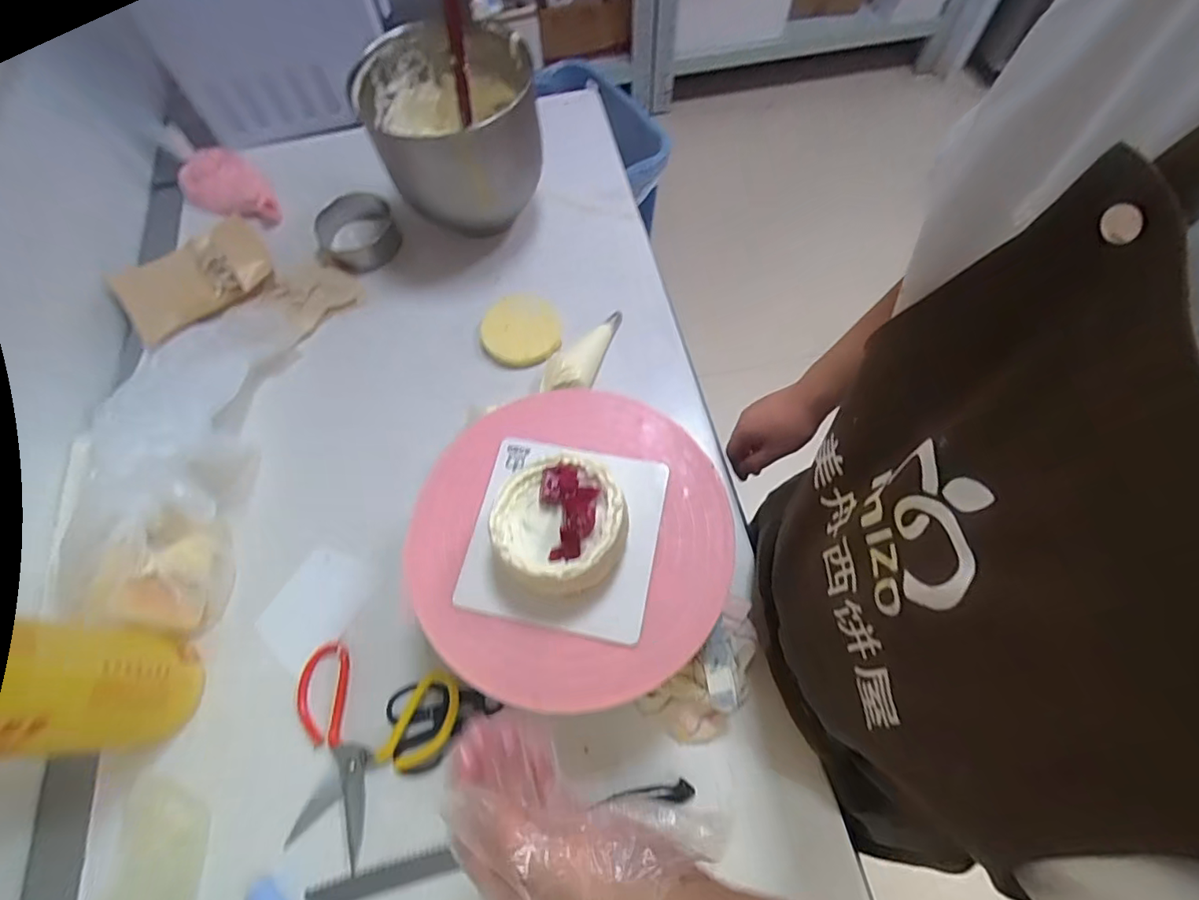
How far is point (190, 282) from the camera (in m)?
0.756
